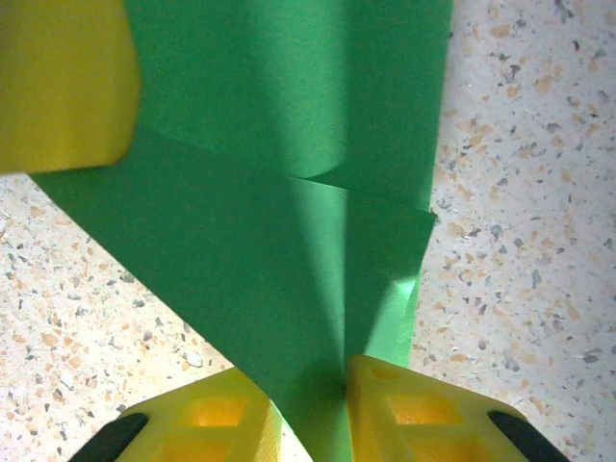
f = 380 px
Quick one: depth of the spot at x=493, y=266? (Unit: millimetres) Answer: 93 mm
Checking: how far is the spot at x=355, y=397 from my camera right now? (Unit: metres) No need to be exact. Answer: 0.08 m
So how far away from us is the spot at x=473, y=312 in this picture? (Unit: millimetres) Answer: 95 mm
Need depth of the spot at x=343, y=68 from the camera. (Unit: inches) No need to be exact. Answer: 4 in
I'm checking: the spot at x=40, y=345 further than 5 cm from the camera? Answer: yes
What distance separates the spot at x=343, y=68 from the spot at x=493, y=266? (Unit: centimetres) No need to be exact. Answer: 6 cm
